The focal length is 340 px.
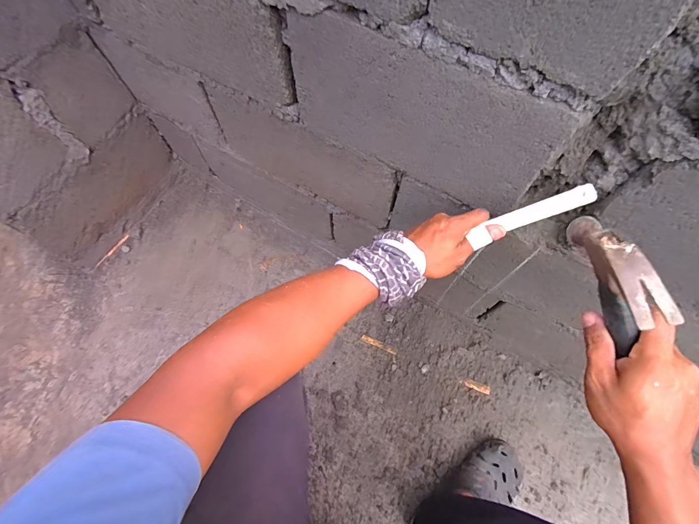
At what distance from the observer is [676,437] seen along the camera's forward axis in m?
0.28

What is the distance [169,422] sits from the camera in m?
0.26

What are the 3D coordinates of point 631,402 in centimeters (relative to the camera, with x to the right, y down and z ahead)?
(24.5, 12.2, 29.4)

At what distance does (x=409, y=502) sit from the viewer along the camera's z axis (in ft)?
2.47

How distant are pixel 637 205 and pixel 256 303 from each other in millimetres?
408

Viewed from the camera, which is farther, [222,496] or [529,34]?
[222,496]

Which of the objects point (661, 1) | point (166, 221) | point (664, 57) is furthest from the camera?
point (166, 221)

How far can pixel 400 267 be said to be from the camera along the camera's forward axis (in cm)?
39.8

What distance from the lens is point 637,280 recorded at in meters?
0.26

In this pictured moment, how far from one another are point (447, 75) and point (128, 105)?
82.7 centimetres

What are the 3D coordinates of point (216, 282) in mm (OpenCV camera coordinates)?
(-374, 58, 950)

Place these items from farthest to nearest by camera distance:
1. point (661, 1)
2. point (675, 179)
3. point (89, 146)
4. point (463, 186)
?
point (89, 146) > point (463, 186) > point (675, 179) > point (661, 1)

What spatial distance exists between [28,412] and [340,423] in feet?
2.39

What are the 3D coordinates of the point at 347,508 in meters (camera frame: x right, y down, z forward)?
(-0.005, 0.545, 0.747)

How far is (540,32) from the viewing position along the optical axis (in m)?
0.28

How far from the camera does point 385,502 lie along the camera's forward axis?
2.465 feet

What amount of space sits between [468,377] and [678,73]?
0.72 metres

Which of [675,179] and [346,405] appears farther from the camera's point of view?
[346,405]

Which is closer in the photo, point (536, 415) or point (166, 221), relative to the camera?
point (536, 415)

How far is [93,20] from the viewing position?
68.3cm

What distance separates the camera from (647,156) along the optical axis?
327 mm

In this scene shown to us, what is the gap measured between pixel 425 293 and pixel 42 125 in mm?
910

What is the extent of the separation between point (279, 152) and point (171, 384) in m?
0.53
